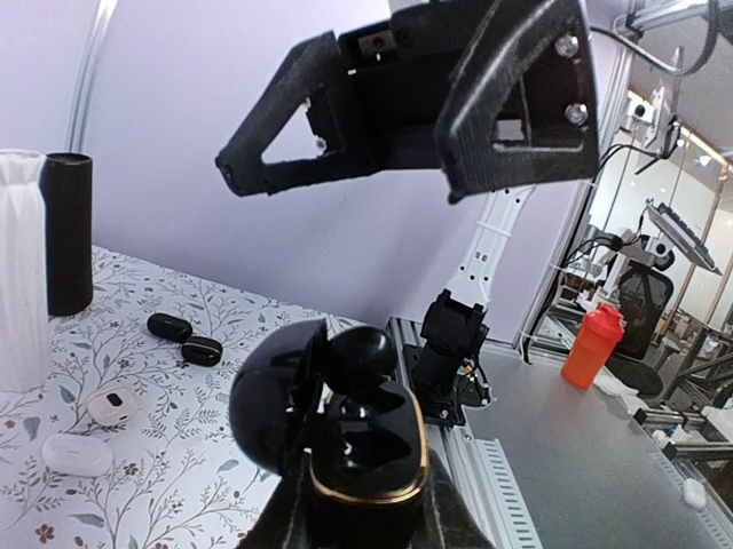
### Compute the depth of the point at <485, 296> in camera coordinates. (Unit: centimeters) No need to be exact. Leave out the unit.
49

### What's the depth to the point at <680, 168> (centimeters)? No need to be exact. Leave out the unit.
323

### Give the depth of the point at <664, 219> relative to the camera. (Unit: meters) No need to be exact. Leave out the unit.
0.53

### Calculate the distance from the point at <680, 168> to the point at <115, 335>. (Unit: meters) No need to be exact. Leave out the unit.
4.89

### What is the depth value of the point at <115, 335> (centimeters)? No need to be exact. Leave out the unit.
44

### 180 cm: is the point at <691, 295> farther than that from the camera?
Yes

